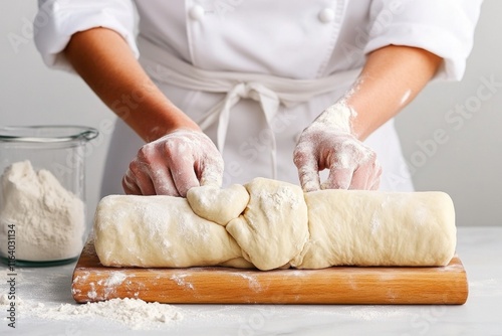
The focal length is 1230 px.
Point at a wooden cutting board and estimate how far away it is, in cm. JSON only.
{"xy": [268, 284], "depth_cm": 121.5}
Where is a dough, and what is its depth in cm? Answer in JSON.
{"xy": [275, 226], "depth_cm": 124.2}
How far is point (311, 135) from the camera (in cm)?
137.7
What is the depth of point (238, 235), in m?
1.235
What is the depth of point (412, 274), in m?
1.222
